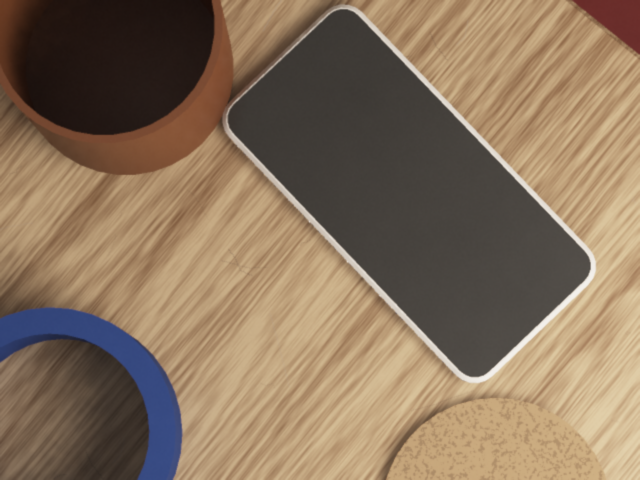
[request] What's the range from the camera to the phone @ 409,193?
[reply] around 1.087 meters
[request] What is the direct line distance between the phone @ 409,193 and the spot at pixel 111,442?
[reply] around 0.155 meters
[request] Estimate the camera's range to the spot at pixel 479,323.
[reply] around 1.082 meters
